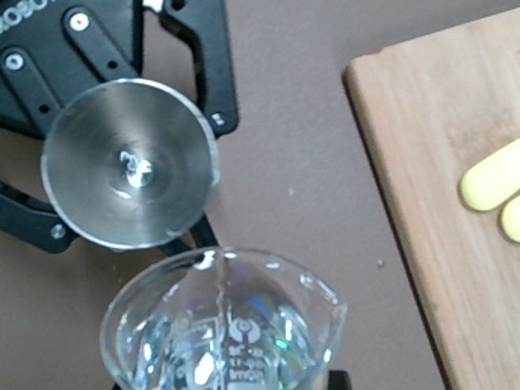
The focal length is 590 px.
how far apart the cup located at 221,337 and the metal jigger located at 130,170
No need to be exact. 0.05 m
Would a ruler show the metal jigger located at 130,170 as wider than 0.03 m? yes
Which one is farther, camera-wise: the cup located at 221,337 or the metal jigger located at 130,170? the metal jigger
